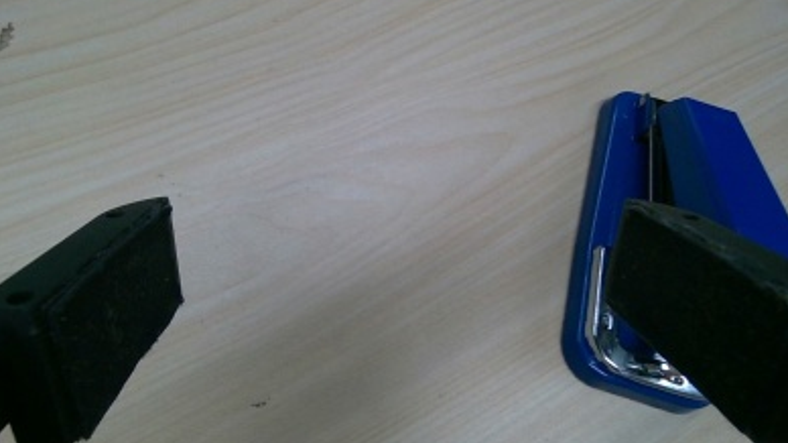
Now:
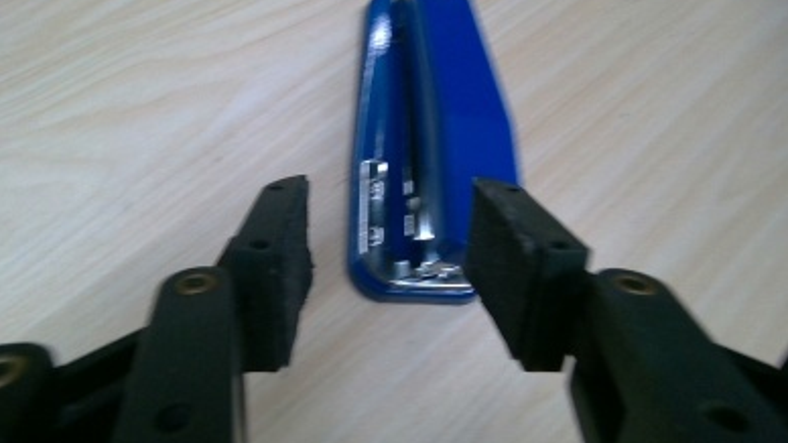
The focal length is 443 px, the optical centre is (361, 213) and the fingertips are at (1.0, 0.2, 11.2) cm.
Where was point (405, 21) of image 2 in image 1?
[655, 122]
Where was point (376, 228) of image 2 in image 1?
[608, 315]
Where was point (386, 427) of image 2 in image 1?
out of view
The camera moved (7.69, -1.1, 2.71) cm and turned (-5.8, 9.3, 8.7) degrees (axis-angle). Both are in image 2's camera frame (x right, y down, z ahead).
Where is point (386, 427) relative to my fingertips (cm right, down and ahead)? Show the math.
In image 1: out of view, so can't triangulate
Depth: about 15.5 cm
Right of the camera = (x - centre x) * depth / focal length = (386 - 361) * 15.5 / 443 = 0.9 cm
Down from the camera = (y - centre y) * depth / focal length = (427 - 213) * 15.5 / 443 = 7.5 cm
Offset = (right, down, depth) - fingertips = (0.9, 7.5, 15.5) - (1.0, 0.2, 11.2) = (-0.1, 7.3, 4.3) cm
Between the fingers? no
